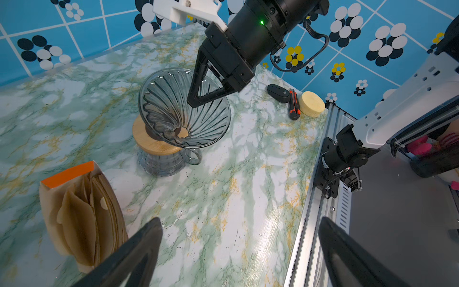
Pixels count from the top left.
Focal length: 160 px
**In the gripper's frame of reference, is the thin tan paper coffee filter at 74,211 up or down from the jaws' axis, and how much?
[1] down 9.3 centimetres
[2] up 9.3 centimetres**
[1]

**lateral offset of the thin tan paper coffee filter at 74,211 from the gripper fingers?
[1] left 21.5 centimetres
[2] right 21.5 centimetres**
[1]

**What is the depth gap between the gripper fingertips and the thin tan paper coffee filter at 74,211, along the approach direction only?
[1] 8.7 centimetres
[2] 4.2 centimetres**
[1]

